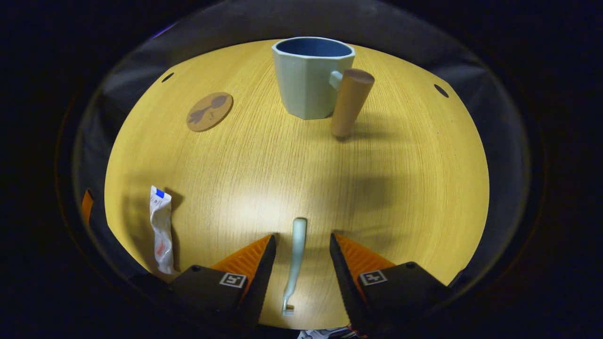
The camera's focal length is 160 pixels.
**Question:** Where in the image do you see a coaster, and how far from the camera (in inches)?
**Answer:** (209, 111), 7.2 inches

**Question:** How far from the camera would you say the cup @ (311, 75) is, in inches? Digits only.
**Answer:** 4.3

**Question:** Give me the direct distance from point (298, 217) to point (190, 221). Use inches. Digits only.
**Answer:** 5.6

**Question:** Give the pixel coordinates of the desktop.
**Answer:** (400, 188)

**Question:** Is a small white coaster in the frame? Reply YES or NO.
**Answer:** NO

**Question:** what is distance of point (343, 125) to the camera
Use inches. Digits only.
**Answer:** 5.2

